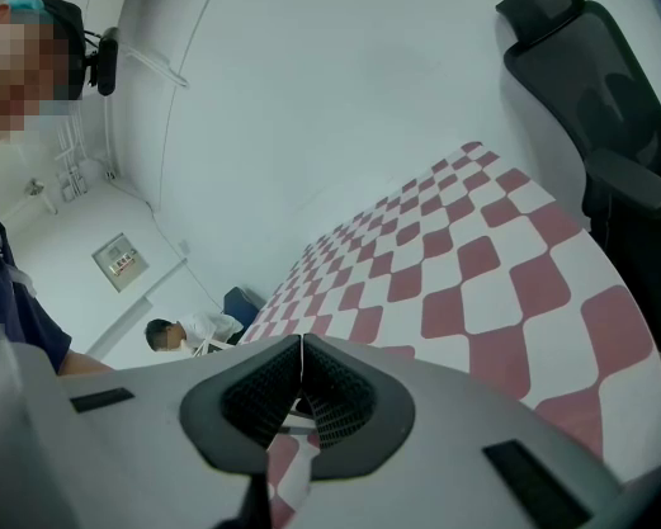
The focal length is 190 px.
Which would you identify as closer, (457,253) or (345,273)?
(457,253)

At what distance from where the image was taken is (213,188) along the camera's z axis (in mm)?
1077

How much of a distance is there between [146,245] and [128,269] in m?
0.32

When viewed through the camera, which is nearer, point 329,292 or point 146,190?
point 329,292

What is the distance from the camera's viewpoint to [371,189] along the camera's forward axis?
0.81m

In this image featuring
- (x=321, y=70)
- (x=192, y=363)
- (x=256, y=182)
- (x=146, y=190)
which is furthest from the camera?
(x=146, y=190)

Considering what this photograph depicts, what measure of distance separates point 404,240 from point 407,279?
0.14 m

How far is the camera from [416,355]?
0.26 meters

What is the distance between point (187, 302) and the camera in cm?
174.8

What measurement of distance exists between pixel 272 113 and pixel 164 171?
3.927 feet

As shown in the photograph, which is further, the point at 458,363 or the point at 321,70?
the point at 321,70

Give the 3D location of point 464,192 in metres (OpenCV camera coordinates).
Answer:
(0.345, -0.171, 0.421)

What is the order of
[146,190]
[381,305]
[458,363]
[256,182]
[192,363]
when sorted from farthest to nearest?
[146,190] > [256,182] > [381,305] > [458,363] > [192,363]

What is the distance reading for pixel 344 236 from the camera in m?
0.82

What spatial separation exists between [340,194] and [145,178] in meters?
1.94

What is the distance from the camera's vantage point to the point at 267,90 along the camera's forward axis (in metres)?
0.60

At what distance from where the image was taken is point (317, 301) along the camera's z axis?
571 mm

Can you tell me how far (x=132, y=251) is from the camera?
4.444 ft

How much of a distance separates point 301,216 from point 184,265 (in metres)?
1.68

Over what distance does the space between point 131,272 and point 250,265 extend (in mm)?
1294

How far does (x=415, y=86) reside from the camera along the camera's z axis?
47.2cm

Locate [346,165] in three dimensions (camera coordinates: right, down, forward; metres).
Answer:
(0.079, -0.424, 0.764)

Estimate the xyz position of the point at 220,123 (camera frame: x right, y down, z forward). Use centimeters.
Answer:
(-57.7, -74.7, 75.4)
